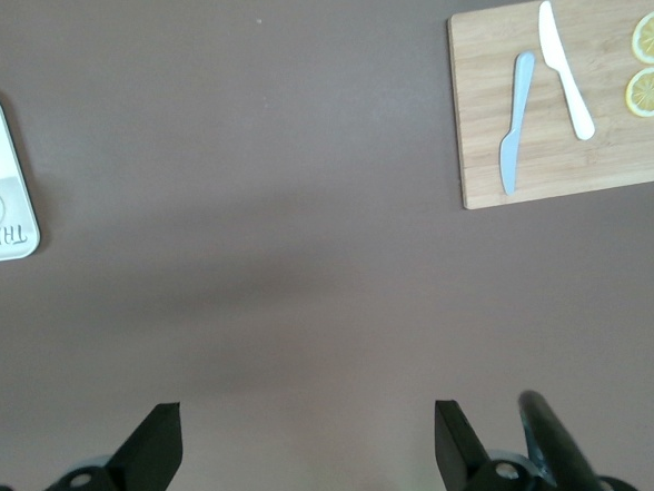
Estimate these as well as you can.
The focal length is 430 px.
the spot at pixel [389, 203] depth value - 58 centimetres.
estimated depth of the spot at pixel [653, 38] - 52 centimetres.
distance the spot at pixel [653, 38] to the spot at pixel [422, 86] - 29 centimetres.
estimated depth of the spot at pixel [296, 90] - 55 centimetres.
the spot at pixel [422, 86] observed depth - 54 centimetres.
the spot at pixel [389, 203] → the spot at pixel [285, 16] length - 27 centimetres.
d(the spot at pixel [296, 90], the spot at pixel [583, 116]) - 37 centimetres.
